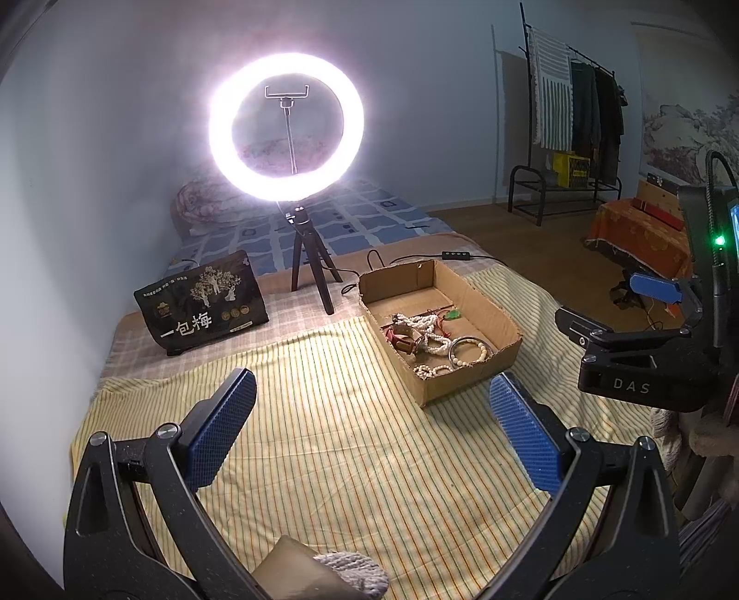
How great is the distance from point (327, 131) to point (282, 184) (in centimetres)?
11.9

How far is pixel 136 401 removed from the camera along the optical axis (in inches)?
13.30

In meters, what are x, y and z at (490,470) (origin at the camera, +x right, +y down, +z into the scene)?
(0.136, 0.202, 0.254)

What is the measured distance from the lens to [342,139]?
43.5 cm

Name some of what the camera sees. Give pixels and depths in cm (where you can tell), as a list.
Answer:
- shallow cardboard box [469,379]: 33.6 cm
- clothes rack [573,116]: 147.1 cm
- white bead necklace [427,328]
- small bead bracelet [434,369]
- tripod [305,232]: 50.5 cm
- black snack bag [203,303]: 45.2 cm

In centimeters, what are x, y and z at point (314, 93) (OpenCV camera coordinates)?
(-9.0, -32.1, 37.5)

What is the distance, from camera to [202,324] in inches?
17.94

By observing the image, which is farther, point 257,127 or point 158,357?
point 158,357

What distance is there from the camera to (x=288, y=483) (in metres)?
0.262

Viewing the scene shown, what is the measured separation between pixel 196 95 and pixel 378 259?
1406 mm

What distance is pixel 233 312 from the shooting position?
478 millimetres

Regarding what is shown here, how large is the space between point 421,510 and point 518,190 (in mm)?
2501

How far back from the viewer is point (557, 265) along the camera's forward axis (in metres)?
1.258

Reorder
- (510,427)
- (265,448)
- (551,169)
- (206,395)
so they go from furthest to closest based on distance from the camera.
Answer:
1. (551,169)
2. (206,395)
3. (265,448)
4. (510,427)

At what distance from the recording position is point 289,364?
1.379 ft

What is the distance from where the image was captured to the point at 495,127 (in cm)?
180.3

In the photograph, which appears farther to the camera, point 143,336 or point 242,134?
point 143,336

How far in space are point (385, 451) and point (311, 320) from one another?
28.6 centimetres
